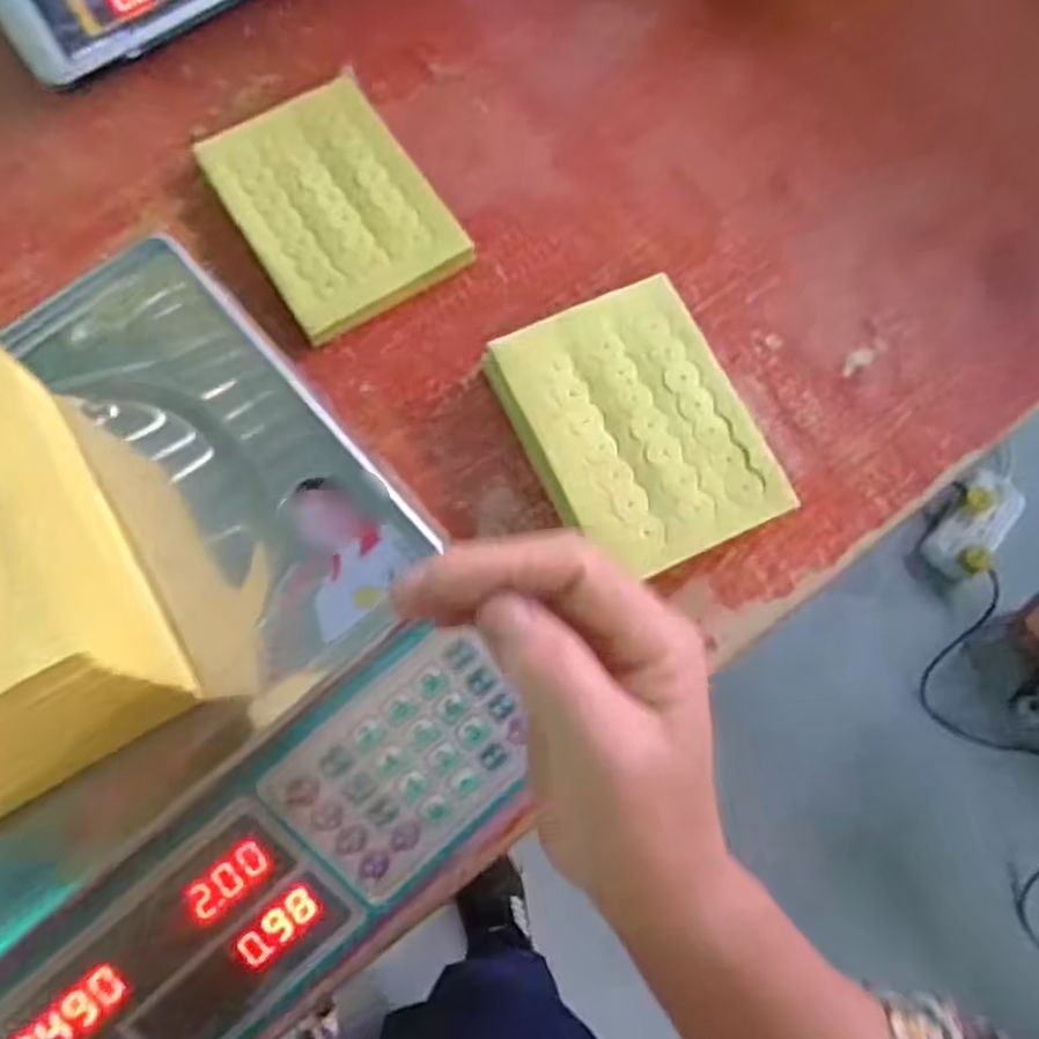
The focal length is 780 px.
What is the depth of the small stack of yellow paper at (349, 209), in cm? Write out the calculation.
Edges: (275, 106), (400, 303)
True size: about 14.8 cm
Apparent size = sqrt((400 - 275)^2 + (303 - 106)^2) = 233 px
Distance from the camera = focal length * true size / apparent size = 780 * 14.8 / 233 = 49.5 cm
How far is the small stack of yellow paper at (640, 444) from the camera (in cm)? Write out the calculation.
Edges: (572, 308), (702, 554)
True size: about 16.2 cm
Apparent size = sqrt((702 - 572)^2 + (554 - 308)^2) = 278 px
Distance from the camera = focal length * true size / apparent size = 780 * 16.2 / 278 = 45.5 cm
